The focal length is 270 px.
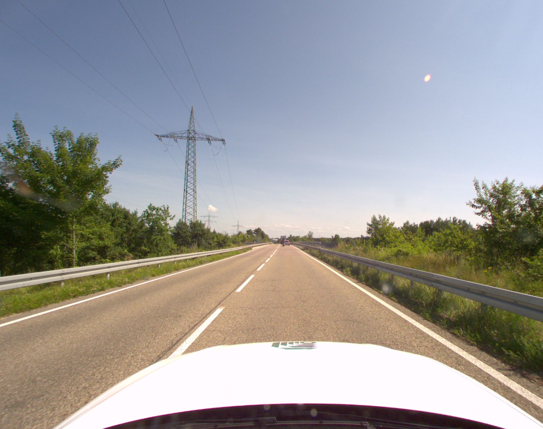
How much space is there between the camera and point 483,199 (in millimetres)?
13276

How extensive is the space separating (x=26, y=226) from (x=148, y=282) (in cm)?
865

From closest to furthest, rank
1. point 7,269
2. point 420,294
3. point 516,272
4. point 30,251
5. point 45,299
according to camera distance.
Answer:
point 420,294
point 45,299
point 516,272
point 30,251
point 7,269

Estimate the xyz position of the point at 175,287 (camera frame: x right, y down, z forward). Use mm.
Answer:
(-3223, 2473, 9354)

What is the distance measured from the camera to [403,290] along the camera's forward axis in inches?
261

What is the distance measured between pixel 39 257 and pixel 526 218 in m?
26.2

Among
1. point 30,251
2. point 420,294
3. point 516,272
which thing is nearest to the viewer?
point 420,294

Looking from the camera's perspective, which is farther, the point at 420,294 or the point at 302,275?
the point at 302,275

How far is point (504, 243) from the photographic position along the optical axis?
40.0 feet

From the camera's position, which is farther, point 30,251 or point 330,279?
point 30,251

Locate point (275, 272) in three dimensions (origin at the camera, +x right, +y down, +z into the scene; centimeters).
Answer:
(22, 284, 1319)

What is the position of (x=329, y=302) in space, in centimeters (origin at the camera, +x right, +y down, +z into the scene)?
(142, 211, 633)

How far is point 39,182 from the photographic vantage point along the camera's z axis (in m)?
13.5

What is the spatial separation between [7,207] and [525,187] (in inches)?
890

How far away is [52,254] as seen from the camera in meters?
15.9

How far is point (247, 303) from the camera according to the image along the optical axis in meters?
6.75

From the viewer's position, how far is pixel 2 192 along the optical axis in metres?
15.7

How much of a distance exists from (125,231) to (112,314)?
26858mm

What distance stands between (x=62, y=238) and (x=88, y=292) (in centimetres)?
935

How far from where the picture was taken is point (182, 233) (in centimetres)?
4029

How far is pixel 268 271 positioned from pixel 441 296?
29.7ft

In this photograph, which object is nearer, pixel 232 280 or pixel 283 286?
pixel 283 286

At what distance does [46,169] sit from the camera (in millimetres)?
14027
